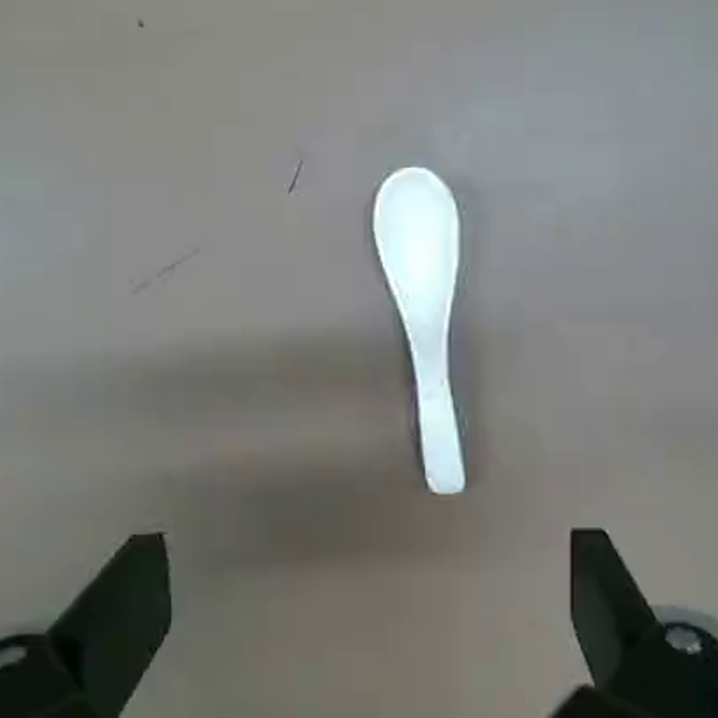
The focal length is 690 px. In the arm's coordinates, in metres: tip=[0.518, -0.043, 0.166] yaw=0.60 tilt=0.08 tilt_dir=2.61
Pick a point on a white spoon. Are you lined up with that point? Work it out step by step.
White spoon: pixel (417, 210)
Spot straight below the gripper: (407, 401)
Error right in the picture ≈ 0.005 m
Error up in the picture ≈ 0.085 m
Picture right, in the arm's axes = (cos(yaw), sin(yaw)) = (cos(0.60), sin(0.60)) = (0.825, 0.565)
Picture up, in the arm's axes = (-sin(yaw), cos(yaw)) = (-0.565, 0.825)
Move = error right * picture right + error up * picture up = 0.005 * (0.825, 0.565) + 0.085 * (-0.565, 0.825) = (-0.044, 0.073) m
Target = tip + move = (0.518, -0.043) + (-0.044, 0.073) = (0.474, 0.030) m
Length of the move = sqrt((-0.044)^2 + 0.073^2) = 0.085 m
Lined up (within 0.02 m)? 0.085 >= 0.02, so no
